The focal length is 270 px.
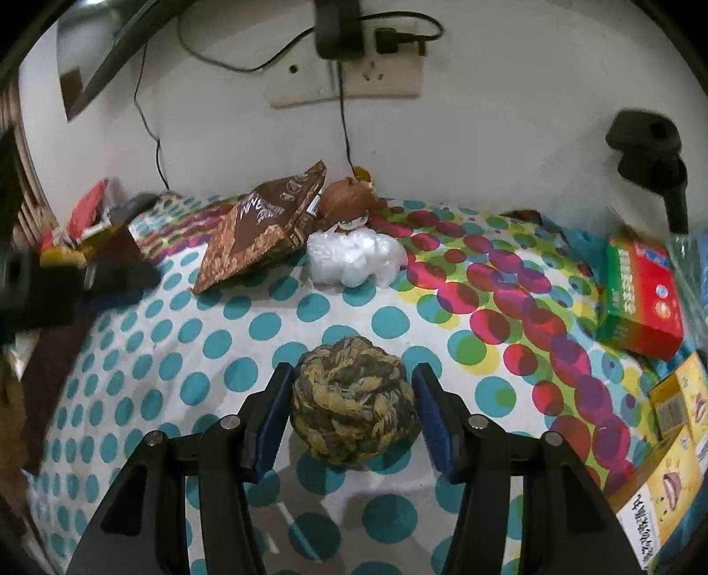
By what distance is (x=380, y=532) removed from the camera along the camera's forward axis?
0.288 ft

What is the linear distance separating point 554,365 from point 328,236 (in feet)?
0.571

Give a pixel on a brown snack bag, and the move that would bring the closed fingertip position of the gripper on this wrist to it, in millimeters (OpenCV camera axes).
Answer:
[260, 226], offset (-65, -88, 46)

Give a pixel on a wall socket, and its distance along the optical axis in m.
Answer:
(350,75), 0.198 m

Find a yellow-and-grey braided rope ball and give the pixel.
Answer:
[354, 403]

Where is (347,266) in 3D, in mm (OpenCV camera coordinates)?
(-4, -22, 179)

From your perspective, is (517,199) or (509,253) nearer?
(509,253)

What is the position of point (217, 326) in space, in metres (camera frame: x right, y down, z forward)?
(-0.101, 0.019, 0.185)

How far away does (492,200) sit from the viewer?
24.8 centimetres

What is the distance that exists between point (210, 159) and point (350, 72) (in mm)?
260

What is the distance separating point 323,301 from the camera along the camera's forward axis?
190 millimetres

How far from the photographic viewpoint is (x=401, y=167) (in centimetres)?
26.3

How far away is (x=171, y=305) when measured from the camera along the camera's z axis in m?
0.208

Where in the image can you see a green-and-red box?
(641,291)

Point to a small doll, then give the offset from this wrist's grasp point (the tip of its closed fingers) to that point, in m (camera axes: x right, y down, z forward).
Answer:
(350, 212), offset (-0.003, -0.101, 0.062)

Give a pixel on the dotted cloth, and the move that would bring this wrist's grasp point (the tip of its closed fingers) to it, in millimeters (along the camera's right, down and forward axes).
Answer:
(186, 353), offset (-123, 2, 41)

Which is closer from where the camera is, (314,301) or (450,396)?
(450,396)

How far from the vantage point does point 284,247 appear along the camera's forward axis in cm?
17.0

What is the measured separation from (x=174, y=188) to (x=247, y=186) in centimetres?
20.9

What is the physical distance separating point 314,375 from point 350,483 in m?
0.059

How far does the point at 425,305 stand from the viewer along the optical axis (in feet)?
0.579

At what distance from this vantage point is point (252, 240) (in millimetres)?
177

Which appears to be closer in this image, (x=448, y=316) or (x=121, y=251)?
(x=448, y=316)
